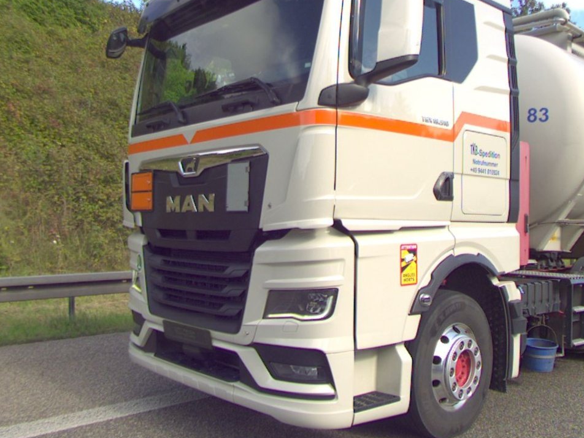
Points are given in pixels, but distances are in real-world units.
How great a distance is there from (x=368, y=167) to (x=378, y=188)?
152 millimetres

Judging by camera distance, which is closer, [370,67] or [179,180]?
[370,67]

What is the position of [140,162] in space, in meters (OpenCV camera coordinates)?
(-1.25, -0.45, 5.01)

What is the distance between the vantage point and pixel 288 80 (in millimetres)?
3566

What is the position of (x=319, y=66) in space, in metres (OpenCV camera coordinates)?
(0.15, -0.83, 3.47)

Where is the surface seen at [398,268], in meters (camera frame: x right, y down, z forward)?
(0.65, 0.29, 3.74)

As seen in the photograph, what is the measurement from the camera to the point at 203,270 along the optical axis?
4.25 meters

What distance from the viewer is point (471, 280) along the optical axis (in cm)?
502

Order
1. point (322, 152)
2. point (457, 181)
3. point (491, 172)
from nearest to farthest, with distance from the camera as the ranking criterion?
point (322, 152) < point (457, 181) < point (491, 172)

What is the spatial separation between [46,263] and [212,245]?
872 cm

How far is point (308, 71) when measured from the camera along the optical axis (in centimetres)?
348

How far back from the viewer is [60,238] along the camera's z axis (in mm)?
11327

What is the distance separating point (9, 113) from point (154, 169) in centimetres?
1171

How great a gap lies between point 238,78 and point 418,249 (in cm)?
172

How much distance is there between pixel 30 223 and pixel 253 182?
980cm

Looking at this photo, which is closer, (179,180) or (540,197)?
(179,180)

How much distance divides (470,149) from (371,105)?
1.05 m

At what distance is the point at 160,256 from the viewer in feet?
15.3

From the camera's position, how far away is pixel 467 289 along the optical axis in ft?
16.6

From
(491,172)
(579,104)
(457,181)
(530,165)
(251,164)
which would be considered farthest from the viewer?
(579,104)

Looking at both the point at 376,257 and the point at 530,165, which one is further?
the point at 530,165

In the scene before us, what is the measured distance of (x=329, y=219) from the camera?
11.3 feet

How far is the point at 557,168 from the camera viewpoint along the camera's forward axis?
6.20m
